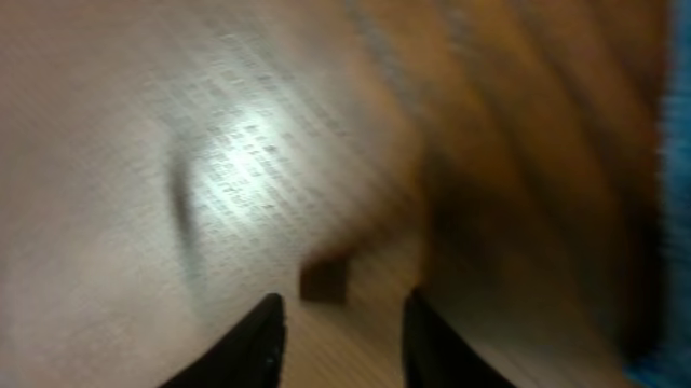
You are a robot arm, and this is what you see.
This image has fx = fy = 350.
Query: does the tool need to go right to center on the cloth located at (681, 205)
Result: yes
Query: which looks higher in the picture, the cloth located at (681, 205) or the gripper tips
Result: the cloth located at (681, 205)
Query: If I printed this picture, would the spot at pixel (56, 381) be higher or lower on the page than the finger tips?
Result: lower
